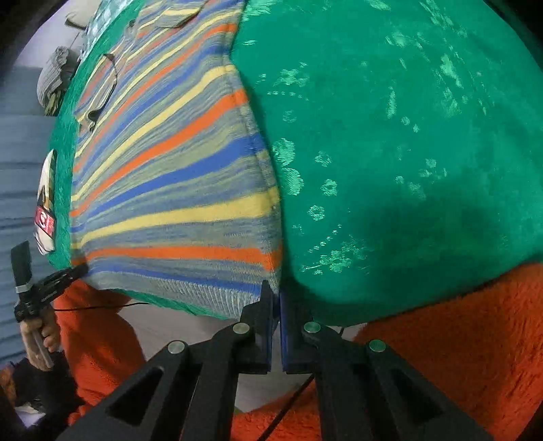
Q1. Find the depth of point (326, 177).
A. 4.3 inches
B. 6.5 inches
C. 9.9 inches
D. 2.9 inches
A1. A

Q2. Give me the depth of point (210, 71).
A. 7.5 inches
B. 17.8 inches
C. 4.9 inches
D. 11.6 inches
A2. C

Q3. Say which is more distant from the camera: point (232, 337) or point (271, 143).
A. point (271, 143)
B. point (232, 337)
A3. A

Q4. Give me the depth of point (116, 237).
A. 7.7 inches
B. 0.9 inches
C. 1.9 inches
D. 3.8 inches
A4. A

